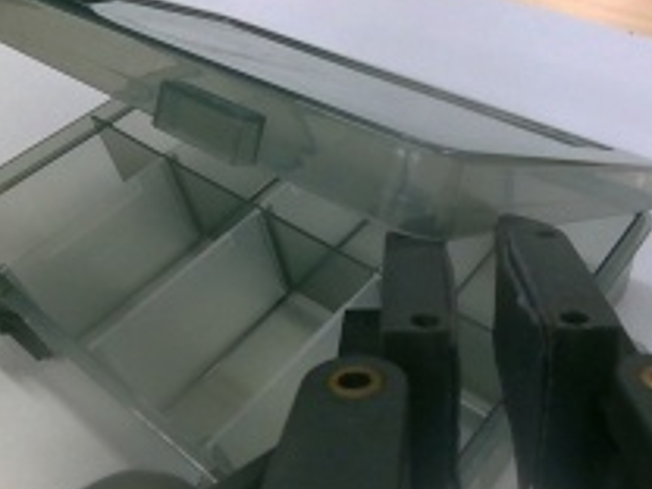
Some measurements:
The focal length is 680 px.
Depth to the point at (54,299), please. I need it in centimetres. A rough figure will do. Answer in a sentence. The estimated depth of the point at (54,299) from the camera is 23 cm.
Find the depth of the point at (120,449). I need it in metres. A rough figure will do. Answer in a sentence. The point at (120,449) lies at roughly 0.21 m from the camera.
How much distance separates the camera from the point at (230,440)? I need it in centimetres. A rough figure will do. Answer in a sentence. In camera coordinates, the point at (230,440) has a depth of 16 cm.
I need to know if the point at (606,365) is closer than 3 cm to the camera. no
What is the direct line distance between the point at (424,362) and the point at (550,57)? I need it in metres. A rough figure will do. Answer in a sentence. The point at (424,362) and the point at (550,57) are 0.28 m apart.
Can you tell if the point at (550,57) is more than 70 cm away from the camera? no
